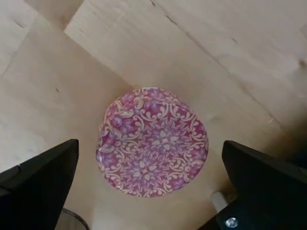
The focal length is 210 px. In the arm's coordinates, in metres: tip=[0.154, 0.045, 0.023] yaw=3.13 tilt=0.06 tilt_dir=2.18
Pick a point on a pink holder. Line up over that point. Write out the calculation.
Pink holder: at (152, 142)
Where the gripper would land: (153, 149)
Error right in the picture ≈ -0.002 m
Error up in the picture ≈ 0.008 m
Picture right, in the arm's axes = (cos(yaw), sin(yaw)) = (cos(3.13), sin(3.13)) = (-1.000, 0.012)
Picture up, in the arm's axes = (-sin(yaw), cos(yaw)) = (-0.012, -1.000)
Move = error right × picture right + error up × picture up = -0.002 × (-1.000, 0.012) + 0.008 × (-0.012, -1.000) = (0.002, -0.008) m
Target = tip + move = (0.154, 0.045) + (0.002, -0.008) = (0.156, 0.037) m
Distance to move = √(0.002² + (-0.008)²) = 0.008 m
Lined up already (within 0.02 m)? 0.008 < 0.02, so yes
